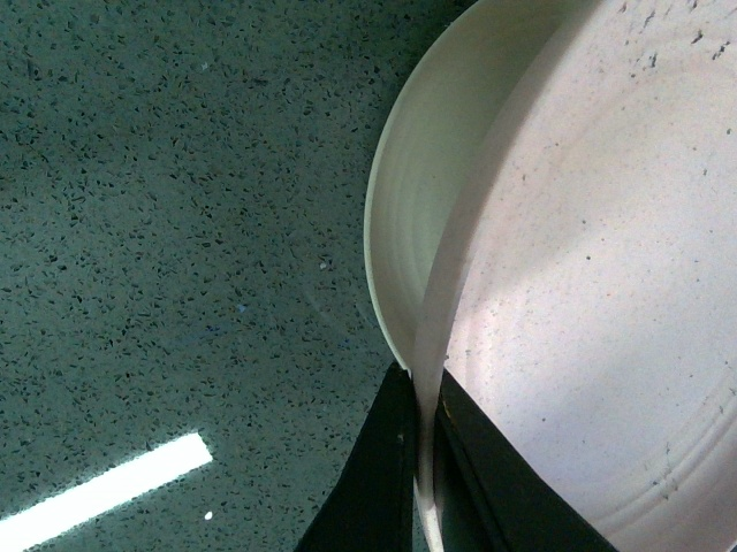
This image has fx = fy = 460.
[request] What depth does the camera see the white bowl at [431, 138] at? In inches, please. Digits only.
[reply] 7.7
